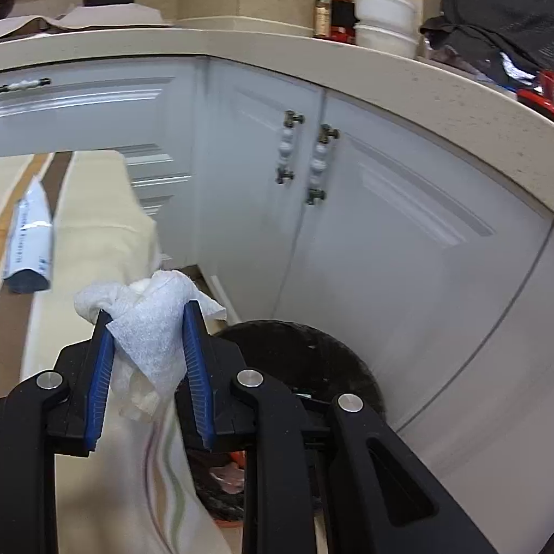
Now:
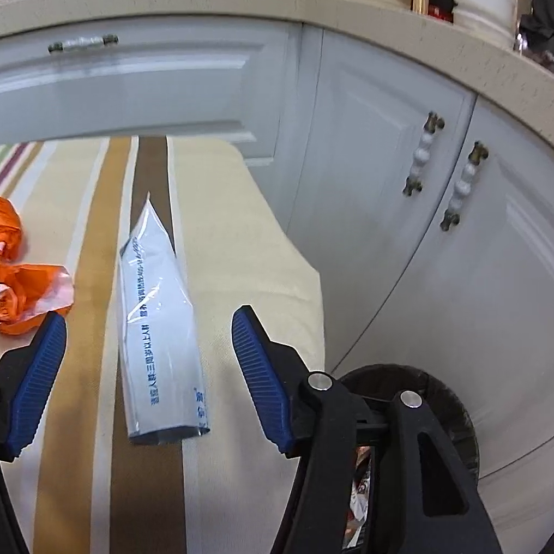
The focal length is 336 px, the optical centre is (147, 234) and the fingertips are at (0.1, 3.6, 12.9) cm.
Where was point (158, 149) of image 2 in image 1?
[66, 158]
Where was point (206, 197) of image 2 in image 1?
[88, 183]
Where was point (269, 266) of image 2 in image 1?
[114, 215]
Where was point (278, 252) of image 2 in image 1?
[125, 208]
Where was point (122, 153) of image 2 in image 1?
[40, 162]
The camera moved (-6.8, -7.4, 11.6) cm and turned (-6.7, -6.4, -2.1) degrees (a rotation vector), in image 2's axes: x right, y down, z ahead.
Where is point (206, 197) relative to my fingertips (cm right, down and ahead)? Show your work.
Match in image 1: (88, 183)
Lens distortion: small
Without the rotation = (88, 183) rotated by (6.7, 6.4, 2.1) degrees = (128, 141)
Shift in x = 128 - 206 = -78 px
Pixels from centre = 128 - 147 = -19 px
Depth = (focal length × move right - pixels from centre × move ahead) / shift = (336 × (-6.8) - (-19) × 11.6) / (-78) = (-2284.8 - (-220.4)) / (-78) = -2064.4 / (-78) = 26.5 cm
Right of the camera = (x - centre x) × depth / focal length = (206 - 147) × 26.5 / 336 = 4.7 cm
Down from the camera = (y - centre y) × depth / focal length = (197 - 234) × 26.5 / 336 = -2.9 cm
From the fingertips = (right, down, depth) - fingertips = (4.7, -2.9, 26.5) - (0.1, 3.6, 12.9) = (4.6, -6.5, 13.6) cm
Would closing now pinch that exact spot? no
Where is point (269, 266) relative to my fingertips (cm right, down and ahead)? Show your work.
Match in image 1: (114, 215)
Lens distortion: small
Without the rotation = (114, 215) rotated by (6.7, 6.4, 2.1) degrees = (153, 175)
Shift in x = 153 - 269 = -116 px
Pixels from centre = 153 - 147 = 6 px
Depth = (focal length × move right - pixels from centre × move ahead) / shift = (336 × (-6.8) - 6 × 11.6) / (-116) = (-2284.8 - 69.6) / (-116) = -2354.4 / (-116) = 20.3 cm
Right of the camera ≈ 7.8 cm
Down from the camera ≈ 2.1 cm
From the fingertips = (right, down, depth) - fingertips = (7.8, 2.1, 20.3) - (0.1, 3.6, 12.9) = (7.7, -1.5, 7.4) cm
Would closing now pinch that exact spot? no
